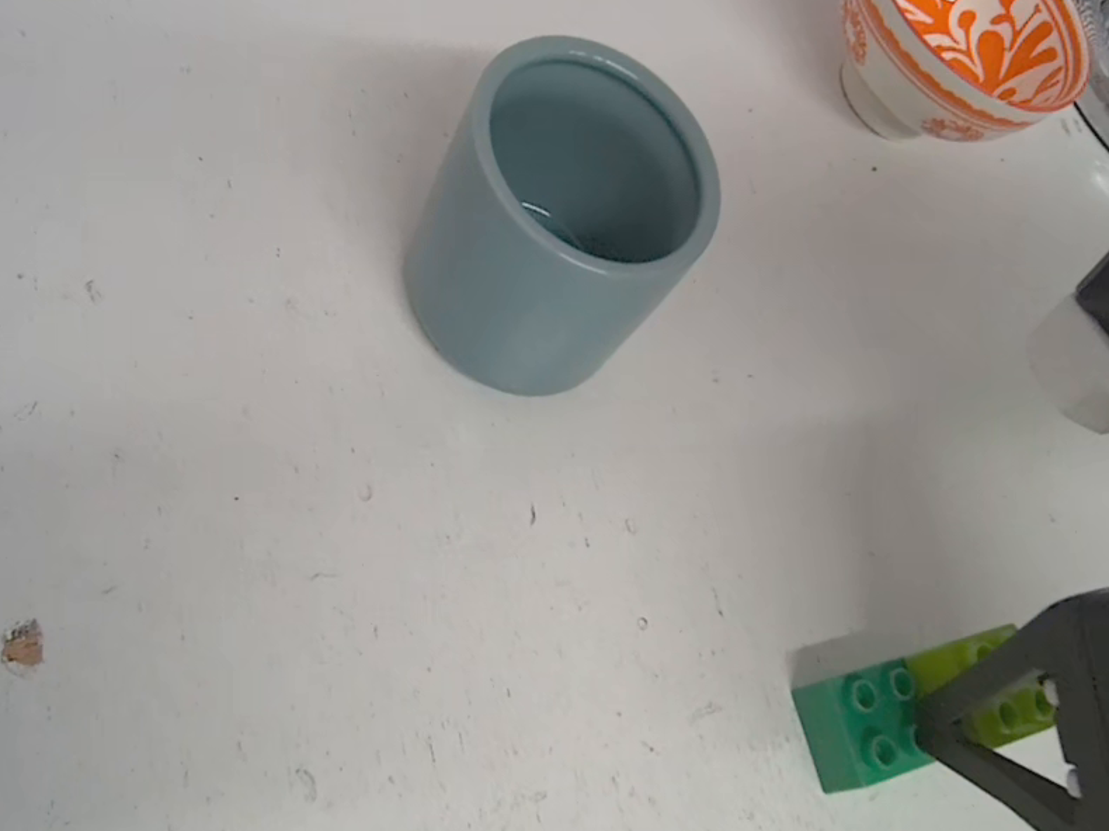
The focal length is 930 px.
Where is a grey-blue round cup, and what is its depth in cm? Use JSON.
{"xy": [579, 193], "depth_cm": 30.9}
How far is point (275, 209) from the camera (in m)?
0.307
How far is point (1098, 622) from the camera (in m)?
0.225
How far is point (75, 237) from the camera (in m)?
0.280
